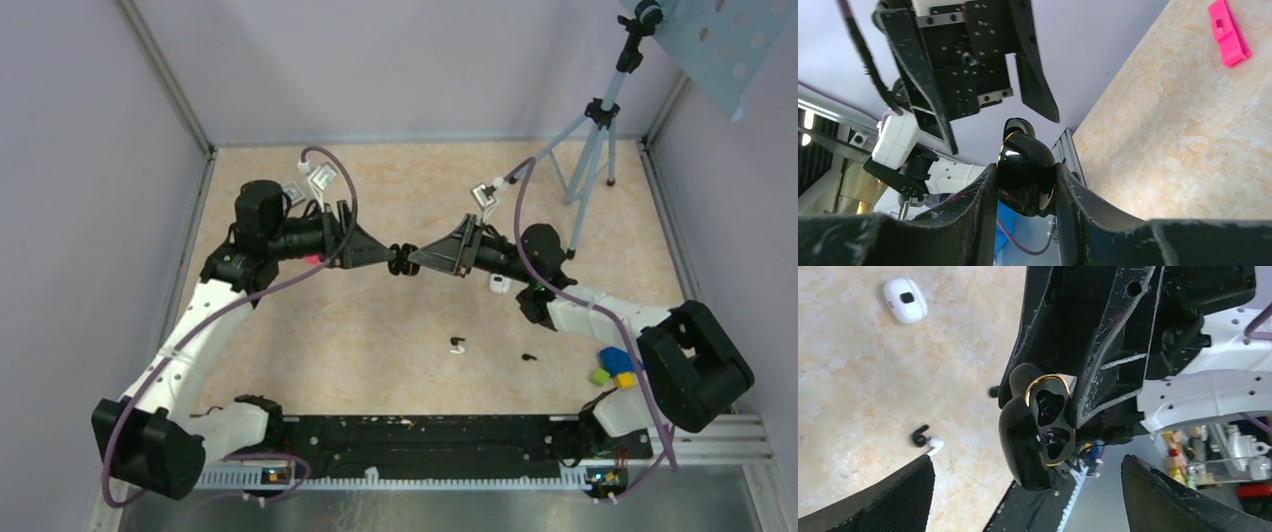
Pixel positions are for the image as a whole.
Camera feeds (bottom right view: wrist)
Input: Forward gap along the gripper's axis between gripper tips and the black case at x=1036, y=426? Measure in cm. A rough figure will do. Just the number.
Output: 2
